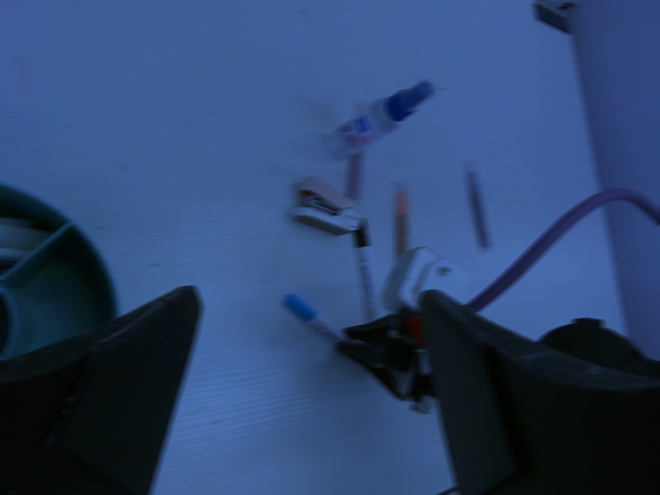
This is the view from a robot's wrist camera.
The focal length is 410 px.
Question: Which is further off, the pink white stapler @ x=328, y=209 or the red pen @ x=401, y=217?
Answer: Probably the red pen.

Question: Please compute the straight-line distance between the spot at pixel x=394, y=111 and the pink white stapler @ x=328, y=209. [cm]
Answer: That's roughly 10.6 cm.

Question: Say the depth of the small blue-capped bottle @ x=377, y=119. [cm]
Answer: Maybe 35.8 cm.

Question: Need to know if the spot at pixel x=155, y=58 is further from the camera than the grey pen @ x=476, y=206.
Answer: No

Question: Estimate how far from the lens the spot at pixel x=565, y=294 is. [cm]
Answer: The camera is 61.5 cm from the spot at pixel x=565, y=294.

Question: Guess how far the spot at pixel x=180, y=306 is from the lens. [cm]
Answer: The spot at pixel x=180, y=306 sits about 13.3 cm away.

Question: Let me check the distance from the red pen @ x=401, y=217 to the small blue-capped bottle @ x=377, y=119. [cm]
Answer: That's roughly 13.1 cm.

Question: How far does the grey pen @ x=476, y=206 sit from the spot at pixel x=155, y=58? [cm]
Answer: That's roughly 40.6 cm.

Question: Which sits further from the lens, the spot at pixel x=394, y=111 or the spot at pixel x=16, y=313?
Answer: The farther one is the spot at pixel x=394, y=111.

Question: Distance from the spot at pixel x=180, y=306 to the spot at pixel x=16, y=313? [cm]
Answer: My estimate is 10.5 cm.

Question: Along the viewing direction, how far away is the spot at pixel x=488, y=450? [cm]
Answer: Around 8.8 cm.

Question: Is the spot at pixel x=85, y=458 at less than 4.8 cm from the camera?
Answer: No

